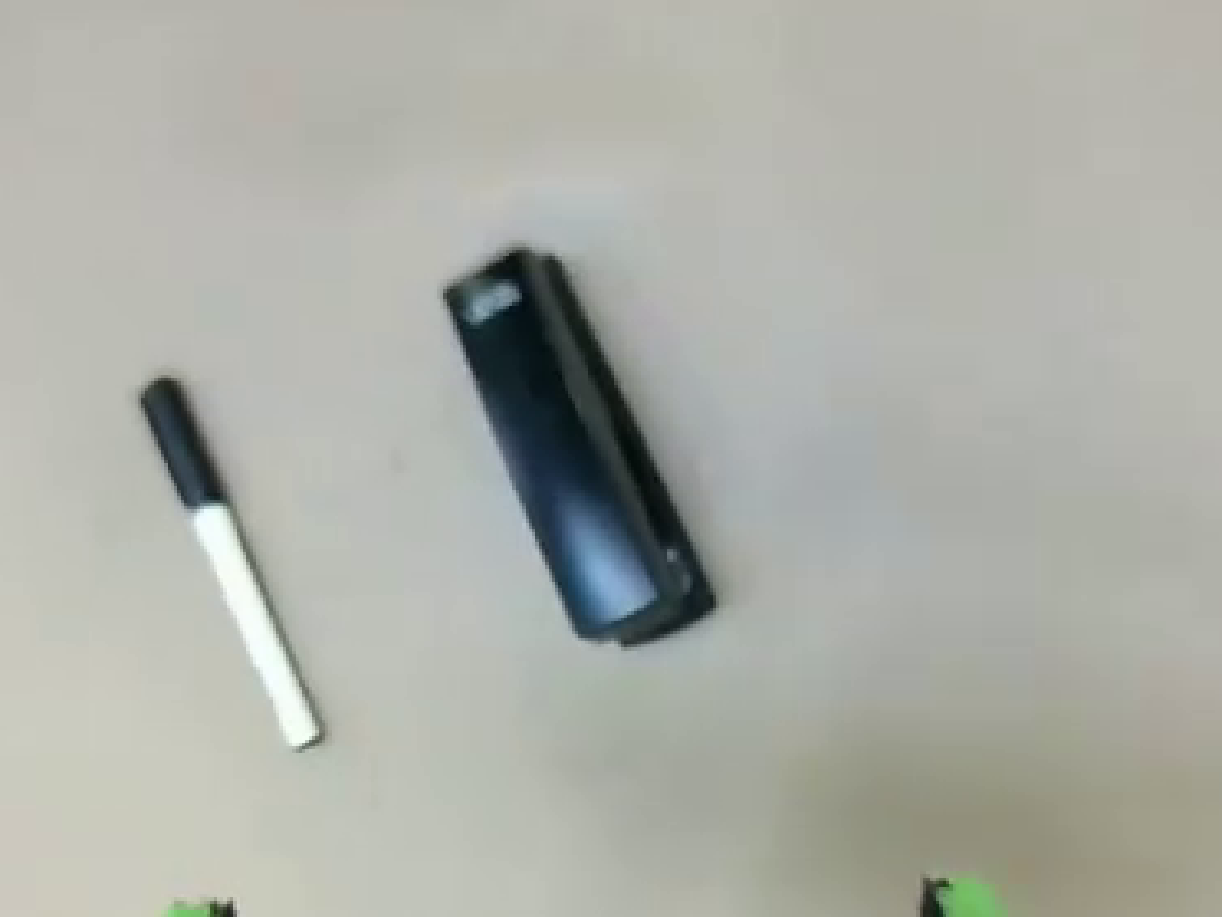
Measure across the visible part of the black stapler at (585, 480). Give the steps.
True size ≈ 11.5 cm
Opposite edges: (489, 264), (655, 636)
Apparent size = √((655 − 489)² + (636 − 264)²) = 407 px
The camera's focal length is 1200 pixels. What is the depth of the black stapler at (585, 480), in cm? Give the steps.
Distance from the camera = focal length × true size / apparent size = 1200 × 11.5 / 407 = 33.9 cm
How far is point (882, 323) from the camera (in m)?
0.333
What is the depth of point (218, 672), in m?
0.416
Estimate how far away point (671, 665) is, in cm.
36.4
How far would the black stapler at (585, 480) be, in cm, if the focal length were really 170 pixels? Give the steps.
Distance from the camera = focal length × true size / apparent size = 170 × 11.5 / 407 = 4.8 cm
